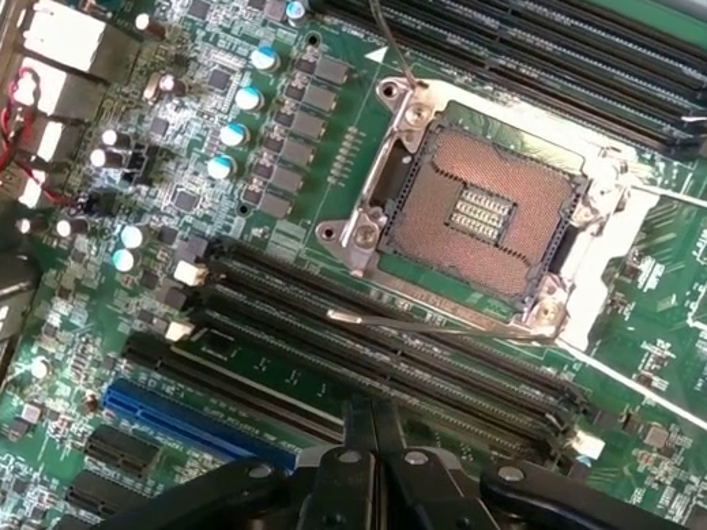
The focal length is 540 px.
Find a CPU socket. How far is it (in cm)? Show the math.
Position in the image: (484, 217)
Opposite edges: (443, 314), (531, 110)
Span in the image = √((531 − 443)² + (314 − 110)²) = 222 px
Real span ≈ 8.0 cm
Depth = focal length × real span / span in the image = 540 × 8.0 / 222 = 19.5 cm
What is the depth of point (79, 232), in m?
0.200
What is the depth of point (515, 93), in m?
0.191
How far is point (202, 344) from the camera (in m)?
0.180
